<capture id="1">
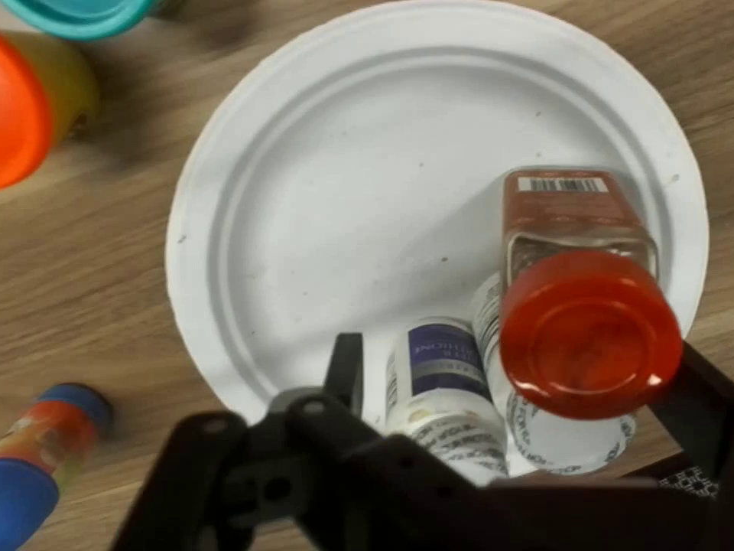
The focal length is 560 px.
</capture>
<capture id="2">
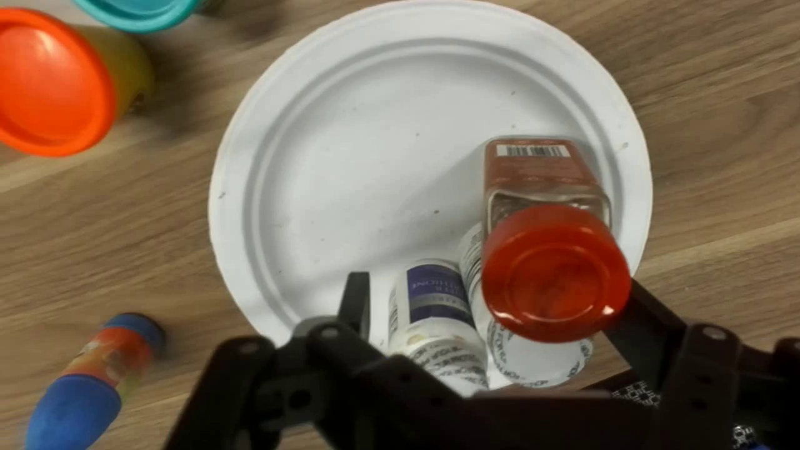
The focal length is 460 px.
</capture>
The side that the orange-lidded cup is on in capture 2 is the left.
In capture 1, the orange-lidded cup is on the left.
